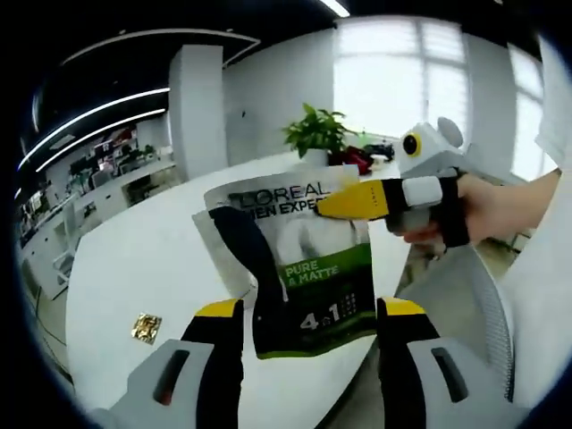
In this image, the depth of the potted plant at x=317, y=134 is roughly 0.87 m.
Ranking pixel x=284, y=122 and pixel x=375, y=287 by depth, the farther comes out as pixel x=284, y=122.
Pixel x=263, y=147 lies at roughly 2.91 m from the camera.
From the lens, pixel x=454, y=158 is about 0.14 m away.
From the lens, pixel x=292, y=63 is about 2.01 m away.
Going straight from pixel x=454, y=158 to the potted plant at x=317, y=134 covers 0.83 m.
Pixel x=358, y=226 lies at roughly 0.13 m from the camera.
